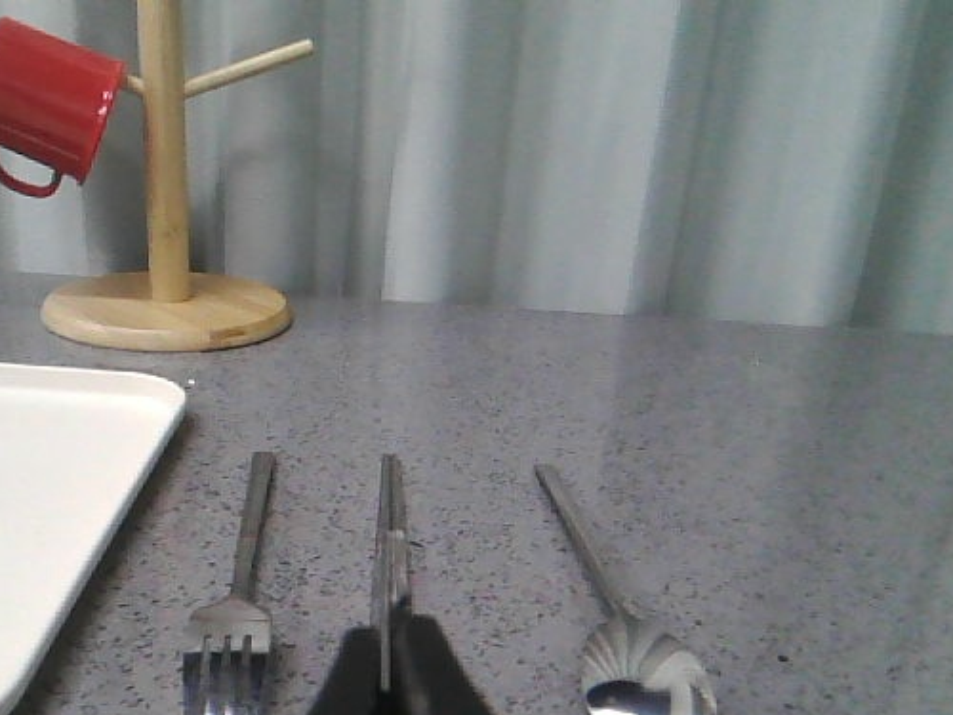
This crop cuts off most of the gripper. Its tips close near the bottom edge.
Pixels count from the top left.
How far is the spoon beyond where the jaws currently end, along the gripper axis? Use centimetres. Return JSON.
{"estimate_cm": 11.8}

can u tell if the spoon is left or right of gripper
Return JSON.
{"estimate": "right"}

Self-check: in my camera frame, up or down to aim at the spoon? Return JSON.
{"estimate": "down"}

